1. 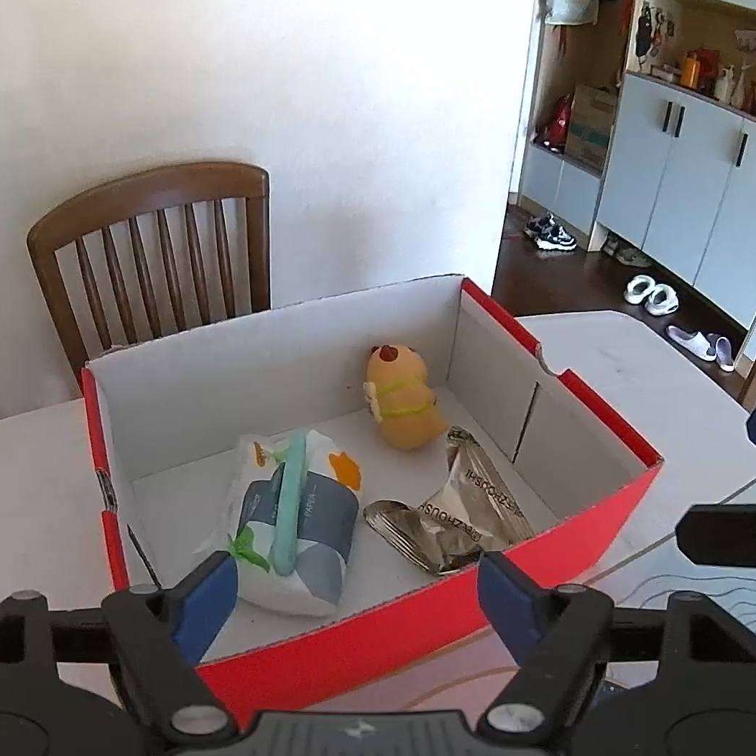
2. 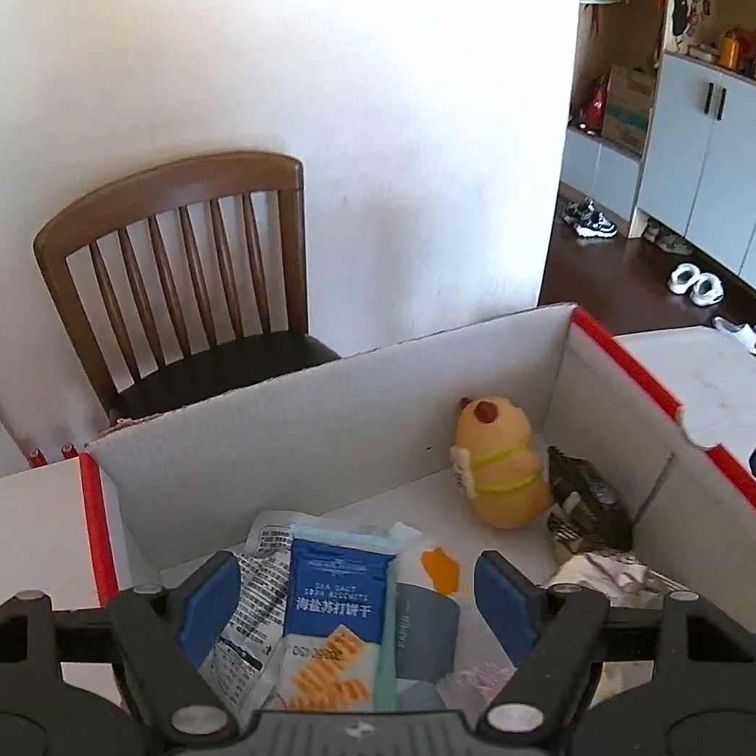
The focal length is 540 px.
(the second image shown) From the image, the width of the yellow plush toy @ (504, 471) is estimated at 1.8 inches.
